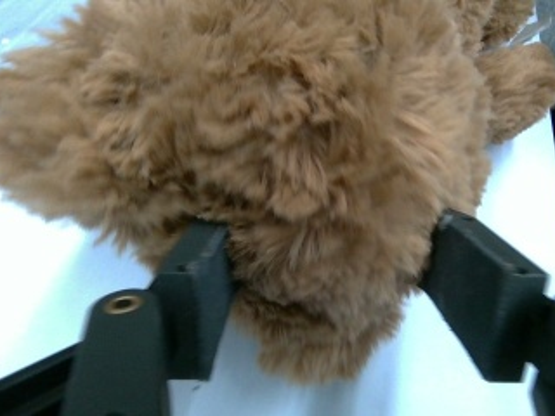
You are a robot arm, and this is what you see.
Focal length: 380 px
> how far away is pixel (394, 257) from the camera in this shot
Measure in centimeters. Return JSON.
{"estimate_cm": 8.4}
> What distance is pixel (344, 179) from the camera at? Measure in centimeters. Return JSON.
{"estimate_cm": 8.0}
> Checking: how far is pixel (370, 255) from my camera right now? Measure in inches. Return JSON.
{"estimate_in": 3.3}
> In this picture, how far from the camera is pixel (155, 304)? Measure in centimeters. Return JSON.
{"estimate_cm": 6.4}
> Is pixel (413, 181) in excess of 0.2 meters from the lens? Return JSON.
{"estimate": false}
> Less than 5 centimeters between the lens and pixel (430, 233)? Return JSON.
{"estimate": false}
